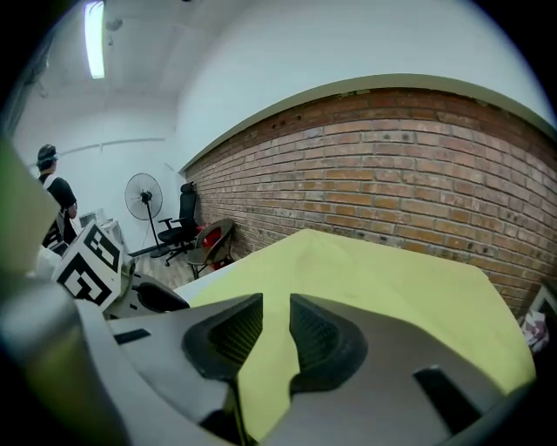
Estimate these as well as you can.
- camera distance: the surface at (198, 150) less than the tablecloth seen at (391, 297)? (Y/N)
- N
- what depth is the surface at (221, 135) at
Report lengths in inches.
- 35 inches
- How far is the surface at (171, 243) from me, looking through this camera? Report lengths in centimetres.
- 151 centimetres
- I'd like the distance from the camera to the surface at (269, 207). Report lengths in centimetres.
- 94 centimetres
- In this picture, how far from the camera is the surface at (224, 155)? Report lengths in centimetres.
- 115 centimetres
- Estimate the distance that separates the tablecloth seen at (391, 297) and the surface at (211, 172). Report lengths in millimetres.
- 1793 millimetres
